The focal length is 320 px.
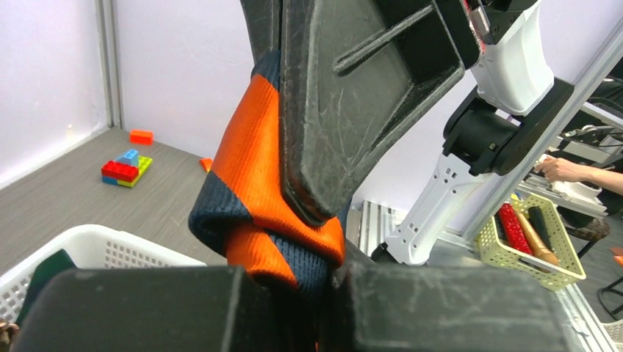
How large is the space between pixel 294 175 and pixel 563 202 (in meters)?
1.385

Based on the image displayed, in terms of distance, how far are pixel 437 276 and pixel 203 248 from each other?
636 mm

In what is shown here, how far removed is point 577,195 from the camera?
1128 millimetres

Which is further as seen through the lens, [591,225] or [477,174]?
[591,225]

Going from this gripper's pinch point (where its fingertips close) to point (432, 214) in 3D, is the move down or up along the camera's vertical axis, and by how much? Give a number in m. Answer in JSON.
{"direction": "down", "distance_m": 0.038}

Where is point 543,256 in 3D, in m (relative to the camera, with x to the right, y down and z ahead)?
(0.553, 0.191, 0.751)

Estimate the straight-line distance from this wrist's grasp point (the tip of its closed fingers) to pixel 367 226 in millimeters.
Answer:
669

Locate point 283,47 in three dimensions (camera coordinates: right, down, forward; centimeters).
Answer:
(-0.7, -3.1, 7.6)

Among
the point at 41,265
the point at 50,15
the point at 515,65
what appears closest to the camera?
the point at 515,65

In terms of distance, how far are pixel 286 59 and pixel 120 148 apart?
85.6 centimetres

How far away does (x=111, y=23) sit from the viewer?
2.405ft

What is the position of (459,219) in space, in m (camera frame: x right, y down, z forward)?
(0.394, 0.115, 0.843)

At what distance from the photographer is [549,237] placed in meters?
0.854

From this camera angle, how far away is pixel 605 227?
1.298 m

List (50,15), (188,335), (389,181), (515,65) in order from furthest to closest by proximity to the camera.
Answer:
(389,181), (50,15), (515,65), (188,335)

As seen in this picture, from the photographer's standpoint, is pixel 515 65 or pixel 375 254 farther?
pixel 375 254

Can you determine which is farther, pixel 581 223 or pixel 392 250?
pixel 581 223

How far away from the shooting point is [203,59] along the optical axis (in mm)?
752

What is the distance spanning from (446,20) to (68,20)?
826 millimetres

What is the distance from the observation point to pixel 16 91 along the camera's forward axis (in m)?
0.598

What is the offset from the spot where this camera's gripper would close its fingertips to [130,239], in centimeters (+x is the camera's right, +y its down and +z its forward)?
(-26.4, 7.4, 31.5)

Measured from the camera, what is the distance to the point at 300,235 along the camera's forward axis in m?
0.063

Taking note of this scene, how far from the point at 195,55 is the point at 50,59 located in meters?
0.285

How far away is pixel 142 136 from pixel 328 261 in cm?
87.4

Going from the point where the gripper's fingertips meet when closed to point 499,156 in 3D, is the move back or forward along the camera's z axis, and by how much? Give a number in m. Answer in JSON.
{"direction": "forward", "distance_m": 0.243}

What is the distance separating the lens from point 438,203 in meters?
0.465

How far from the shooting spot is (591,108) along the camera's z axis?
28.48 inches
